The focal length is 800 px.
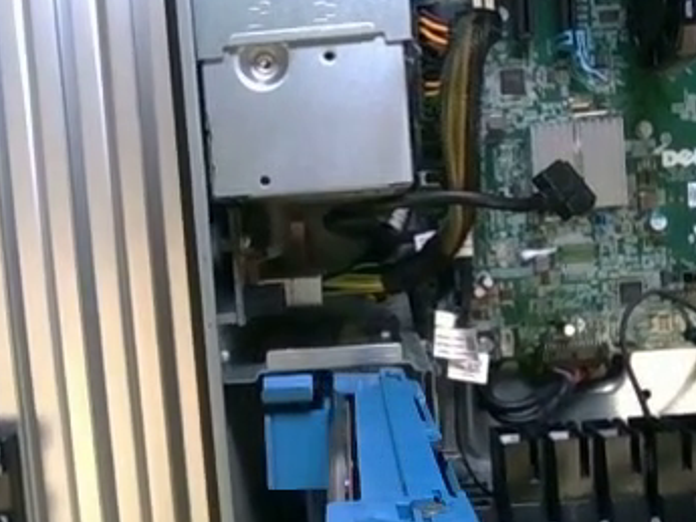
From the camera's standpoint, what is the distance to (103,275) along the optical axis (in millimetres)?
424

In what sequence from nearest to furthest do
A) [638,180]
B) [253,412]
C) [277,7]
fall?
[277,7]
[253,412]
[638,180]

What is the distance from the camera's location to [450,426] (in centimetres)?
40.9

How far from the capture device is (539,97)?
0.39 meters

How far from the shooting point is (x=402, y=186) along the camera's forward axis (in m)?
0.25

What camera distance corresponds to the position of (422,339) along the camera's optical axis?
347mm

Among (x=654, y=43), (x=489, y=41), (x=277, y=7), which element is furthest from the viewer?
(x=654, y=43)

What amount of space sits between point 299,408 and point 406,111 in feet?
0.34

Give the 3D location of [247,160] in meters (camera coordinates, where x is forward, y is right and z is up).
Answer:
(0.249, -0.032, 0.031)

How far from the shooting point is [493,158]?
1.289ft

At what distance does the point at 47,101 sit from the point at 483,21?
0.24 m

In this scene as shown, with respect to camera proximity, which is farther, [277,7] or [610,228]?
[610,228]

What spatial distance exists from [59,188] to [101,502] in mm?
173

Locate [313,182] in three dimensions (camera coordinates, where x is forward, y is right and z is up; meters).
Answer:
(0.249, -0.011, 0.024)

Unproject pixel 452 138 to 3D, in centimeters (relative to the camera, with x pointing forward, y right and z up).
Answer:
(31.3, 4.1, 4.8)

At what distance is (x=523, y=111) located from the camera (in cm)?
39.2

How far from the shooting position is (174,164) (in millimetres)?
421

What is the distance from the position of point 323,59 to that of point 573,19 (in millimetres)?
182

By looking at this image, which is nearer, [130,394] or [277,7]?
[277,7]

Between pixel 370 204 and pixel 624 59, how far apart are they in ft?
0.53

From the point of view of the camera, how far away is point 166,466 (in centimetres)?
42.7

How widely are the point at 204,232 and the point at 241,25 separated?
65 millimetres

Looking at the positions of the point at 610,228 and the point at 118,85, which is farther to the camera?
the point at 118,85
